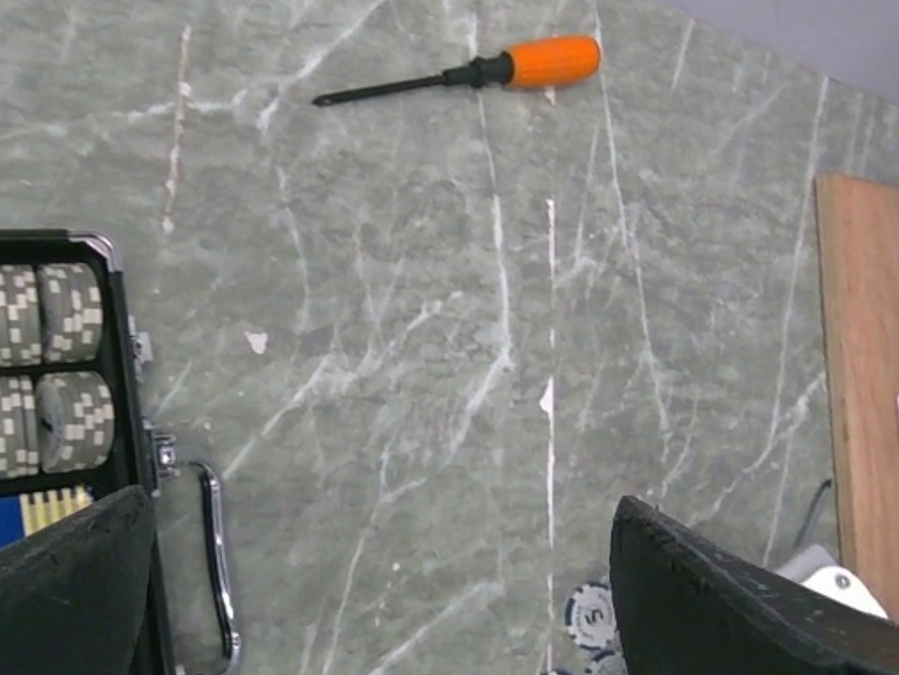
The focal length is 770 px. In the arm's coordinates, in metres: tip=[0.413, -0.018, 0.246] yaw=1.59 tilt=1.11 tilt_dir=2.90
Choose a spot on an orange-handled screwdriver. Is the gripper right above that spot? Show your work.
Orange-handled screwdriver: pixel (556, 61)
Spot straight below the gripper: (168, 524)
Error right in the picture ≈ 0.201 m
Error up in the picture ≈ 0.275 m
Picture right, in the arm's axes = (cos(yaw), sin(yaw)) = (cos(1.59), sin(1.59)) = (-0.019, 1.000)
Picture up, in the arm's axes = (-sin(yaw), cos(yaw)) = (-1.000, -0.019)
Move = error right × picture right + error up × picture up = 0.201 × (-0.019, 1.000) + 0.275 × (-1.000, -0.019) = (-0.279, 0.196) m
Goal = tip + move = (0.413, -0.018) + (-0.279, 0.196) = (0.134, 0.178) m
Length of the move = √((-0.279)² + 0.196²) = 0.341 m
Lined up (within 0.02 m)? 0.341 ≥ 0.02, so no
